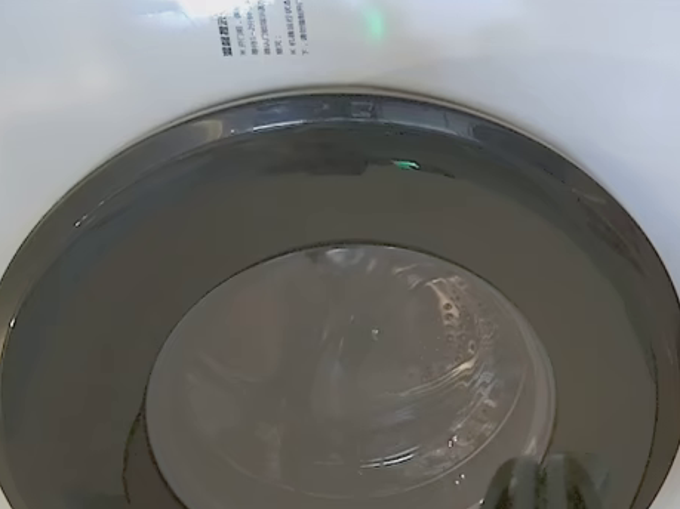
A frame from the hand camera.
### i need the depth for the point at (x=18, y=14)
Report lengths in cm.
It's roughly 45.8 cm from the lens.

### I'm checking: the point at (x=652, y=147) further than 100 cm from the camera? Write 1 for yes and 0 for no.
0

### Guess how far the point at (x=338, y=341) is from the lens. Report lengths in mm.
I'd estimate 548 mm.

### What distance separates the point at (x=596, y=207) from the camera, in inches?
Close to 17.6 in.

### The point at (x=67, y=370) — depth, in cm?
50.7 cm, roughly.

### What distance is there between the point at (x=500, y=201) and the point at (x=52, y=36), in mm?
About 259 mm, straight-line.

